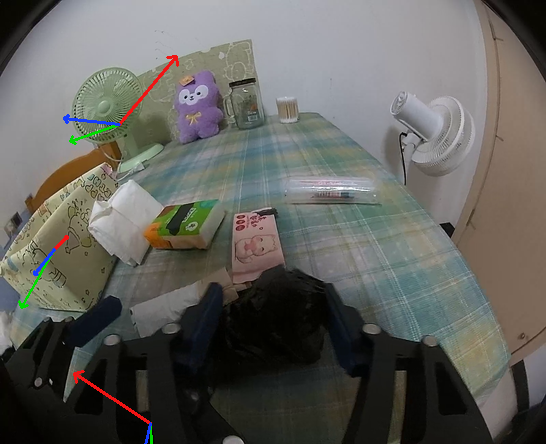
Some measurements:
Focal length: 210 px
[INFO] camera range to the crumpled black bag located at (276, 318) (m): 0.092
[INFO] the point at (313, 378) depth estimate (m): 0.097
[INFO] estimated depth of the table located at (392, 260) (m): 0.146
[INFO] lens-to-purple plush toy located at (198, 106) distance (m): 0.472
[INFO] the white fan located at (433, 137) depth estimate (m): 0.429
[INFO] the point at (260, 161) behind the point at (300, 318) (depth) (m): 0.229
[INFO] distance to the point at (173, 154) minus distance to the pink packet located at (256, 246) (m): 0.310
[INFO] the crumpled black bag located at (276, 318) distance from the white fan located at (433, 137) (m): 0.667
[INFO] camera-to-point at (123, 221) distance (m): 0.174
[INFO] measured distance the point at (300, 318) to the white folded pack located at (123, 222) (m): 0.189
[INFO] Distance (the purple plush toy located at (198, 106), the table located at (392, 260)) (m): 0.575
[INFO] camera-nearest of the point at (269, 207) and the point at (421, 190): point at (269, 207)
